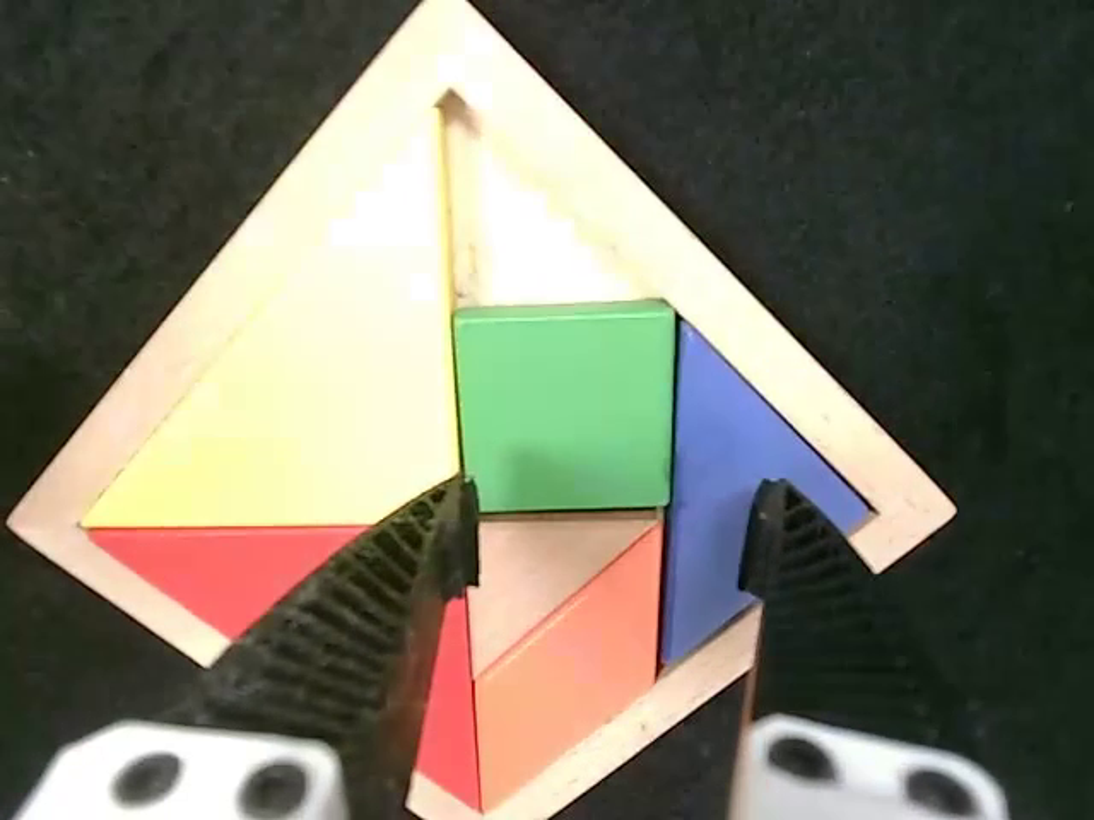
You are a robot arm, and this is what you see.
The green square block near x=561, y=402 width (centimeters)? Somewhere near 3.8 centimeters.
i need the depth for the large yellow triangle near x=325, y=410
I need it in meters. 0.136 meters or so.
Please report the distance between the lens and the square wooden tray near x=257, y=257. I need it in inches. 5.0 inches.
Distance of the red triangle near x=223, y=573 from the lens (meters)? Somewhere near 0.147 meters.
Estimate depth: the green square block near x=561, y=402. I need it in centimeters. Depth: 13.6 centimeters.
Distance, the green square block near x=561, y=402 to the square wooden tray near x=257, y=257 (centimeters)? Around 5.6 centimeters.
